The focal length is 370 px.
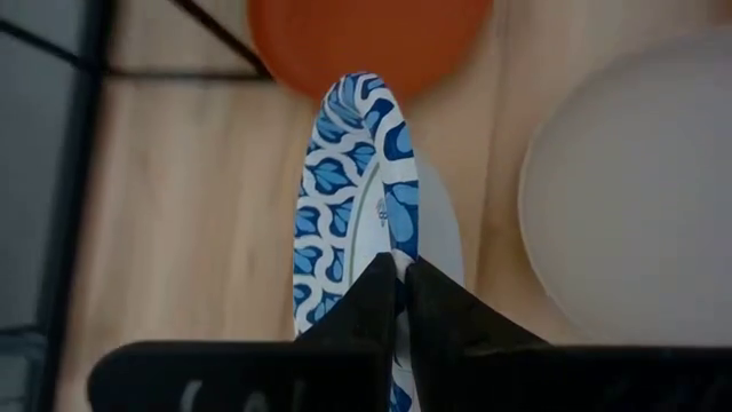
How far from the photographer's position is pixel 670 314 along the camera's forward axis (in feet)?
0.785

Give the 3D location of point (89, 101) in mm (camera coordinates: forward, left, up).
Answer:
(373, 284, 110)

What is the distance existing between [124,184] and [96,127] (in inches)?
2.88

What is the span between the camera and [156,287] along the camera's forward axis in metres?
0.347

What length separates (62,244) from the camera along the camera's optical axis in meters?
0.362

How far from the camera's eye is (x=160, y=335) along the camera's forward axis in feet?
1.124

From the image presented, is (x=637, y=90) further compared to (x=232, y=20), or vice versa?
(x=232, y=20)

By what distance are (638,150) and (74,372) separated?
529 millimetres

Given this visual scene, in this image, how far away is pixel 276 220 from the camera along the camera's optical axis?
0.320 m

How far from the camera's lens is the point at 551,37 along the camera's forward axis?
27.1 centimetres

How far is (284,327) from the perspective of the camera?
1.017 ft

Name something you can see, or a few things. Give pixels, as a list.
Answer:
- carried blue-rimmed plate (360, 218)

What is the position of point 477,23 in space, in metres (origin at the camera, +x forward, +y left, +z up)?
(0.267, -0.079, 0.135)

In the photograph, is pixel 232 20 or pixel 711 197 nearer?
pixel 711 197

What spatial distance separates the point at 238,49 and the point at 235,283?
19.2cm

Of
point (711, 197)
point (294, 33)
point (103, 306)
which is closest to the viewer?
point (711, 197)

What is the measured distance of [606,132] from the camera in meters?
0.257

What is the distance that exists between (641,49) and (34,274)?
56.0cm
